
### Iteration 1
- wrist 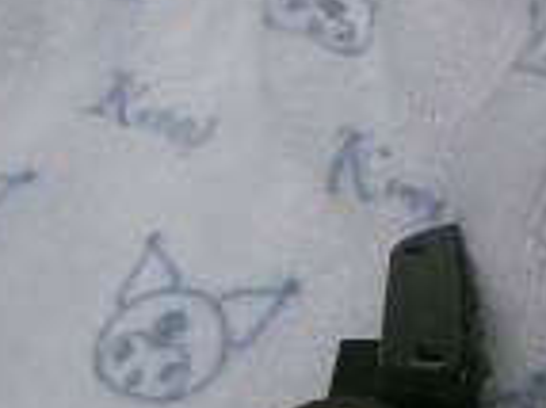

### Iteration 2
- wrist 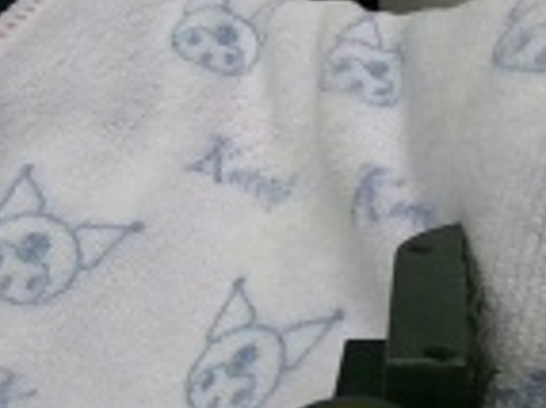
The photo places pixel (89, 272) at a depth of 152 millimeters.
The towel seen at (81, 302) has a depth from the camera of 148 millimeters.
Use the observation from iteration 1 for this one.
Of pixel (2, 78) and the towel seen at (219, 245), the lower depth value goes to the towel seen at (219, 245).
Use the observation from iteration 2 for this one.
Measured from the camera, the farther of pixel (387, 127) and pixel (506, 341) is pixel (387, 127).
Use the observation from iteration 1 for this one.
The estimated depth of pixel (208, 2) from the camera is 139 millimeters.
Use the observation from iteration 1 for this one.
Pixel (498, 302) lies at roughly 85 millimeters from the camera.
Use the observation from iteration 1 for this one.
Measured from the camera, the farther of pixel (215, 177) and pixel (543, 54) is pixel (215, 177).
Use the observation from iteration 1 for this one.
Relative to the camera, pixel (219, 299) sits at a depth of 99 millimeters.
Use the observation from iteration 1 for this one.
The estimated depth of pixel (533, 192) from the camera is 87 millimeters.
